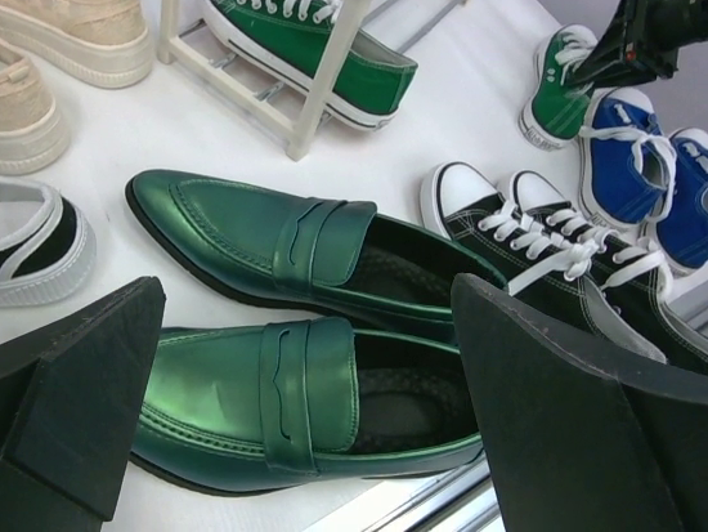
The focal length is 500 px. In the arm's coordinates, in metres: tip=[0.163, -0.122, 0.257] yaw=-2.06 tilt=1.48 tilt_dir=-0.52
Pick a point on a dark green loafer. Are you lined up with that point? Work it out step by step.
Dark green loafer: at (274, 406)
Spot straight below the gripper: (224, 429)
Offset right in the image ≈ 0.027 m
Offset up in the image ≈ 0.012 m
Image right, in the arm's axes = (cos(yaw), sin(yaw)) = (cos(-2.06), sin(-2.06)) = (-0.470, -0.883)
Image up, in the arm's axes = (-sin(yaw), cos(yaw)) = (0.883, -0.470)
Move = offset right × image right + offset up × image up = 0.027 × (-0.470, -0.883) + 0.012 × (0.883, -0.470) = (-0.002, -0.029) m
Target = tip + move = (0.163, -0.122) + (-0.002, -0.029) = (0.161, -0.151) m
Distance to move = √((-0.002)² + (-0.029)²) = 0.029 m
Lined up (within 0.02 m)? 0.029 ≥ 0.02, so no
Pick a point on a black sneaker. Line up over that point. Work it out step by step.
Black sneaker: at (543, 267)
Spot straight below the gripper: (224, 429)
Offset right in the image ≈ 0.253 m
Offset up in the image ≈ 0.142 m
Image right, in the arm's axes = (cos(yaw), sin(yaw)) = (cos(-2.06), sin(-2.06)) = (-0.470, -0.883)
Image up, in the arm's axes = (-sin(yaw), cos(yaw)) = (0.883, -0.470)
Move = offset right × image right + offset up × image up = 0.253 × (-0.470, -0.883) + 0.142 × (0.883, -0.470) = (0.006, -0.290) m
Target = tip + move = (0.163, -0.122) + (0.006, -0.290) = (0.169, -0.412) m
Distance to move = √(0.006² + (-0.290)²) = 0.290 m
Lined up already (within 0.02 m)? 0.290 ≥ 0.02, so no
